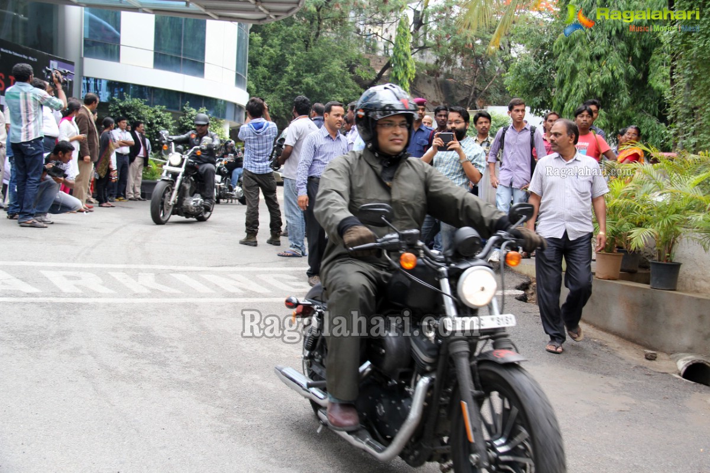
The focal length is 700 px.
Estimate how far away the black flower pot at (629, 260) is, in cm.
718.4
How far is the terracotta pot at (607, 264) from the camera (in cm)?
693.8
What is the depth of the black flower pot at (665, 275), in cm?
634.0
